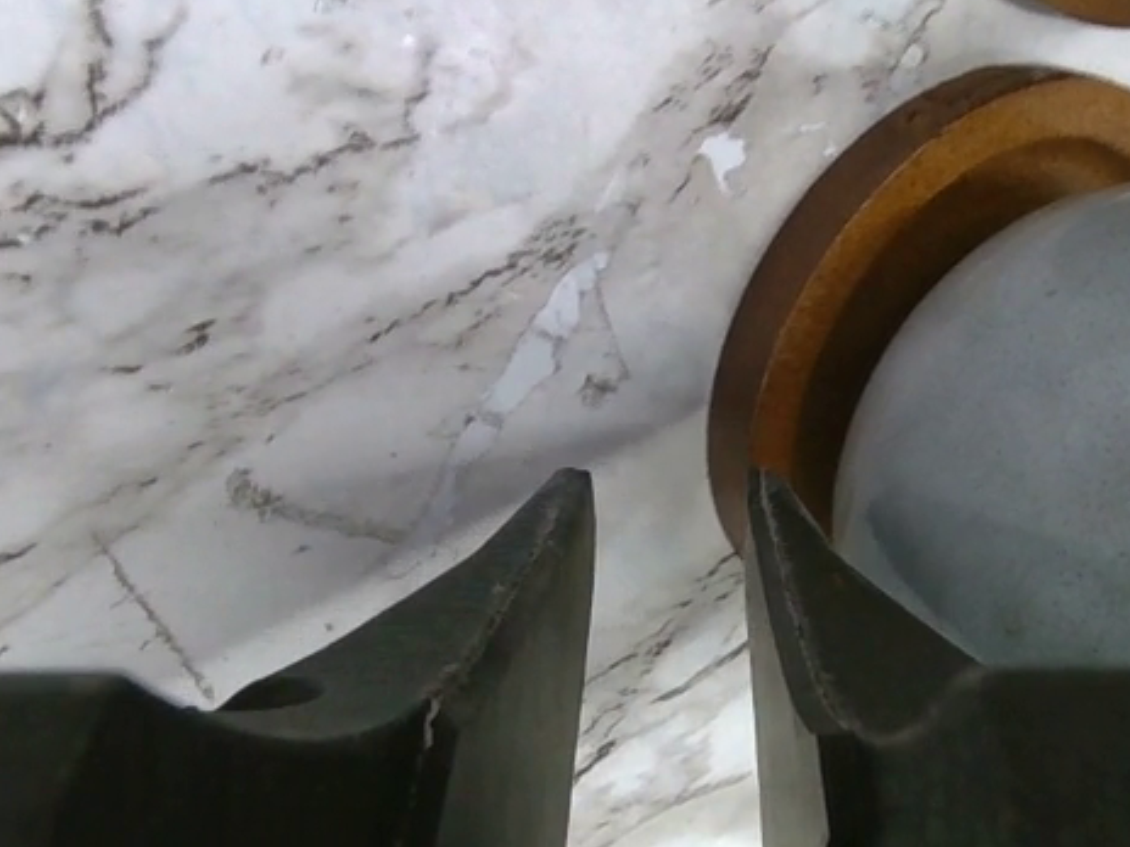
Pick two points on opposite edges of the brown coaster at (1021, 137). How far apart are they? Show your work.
Actual span ≈ 8.8 cm
Edge pixels: (710, 463), (1102, 81)
Span in the image = sqrt((1102 - 710)^2 + (463 - 81)^2) = 547 px
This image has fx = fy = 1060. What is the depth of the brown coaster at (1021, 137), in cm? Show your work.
Distance = focal length * actual span / span in the image = 1060 * 8.8 / 547 = 17.1 cm
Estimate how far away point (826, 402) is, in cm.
16.6
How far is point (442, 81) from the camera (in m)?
0.123
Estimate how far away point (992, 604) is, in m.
0.127
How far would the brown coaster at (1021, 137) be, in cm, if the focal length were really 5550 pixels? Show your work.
Distance = focal length * actual span / span in the image = 5550 * 8.8 / 547 = 89.3 cm
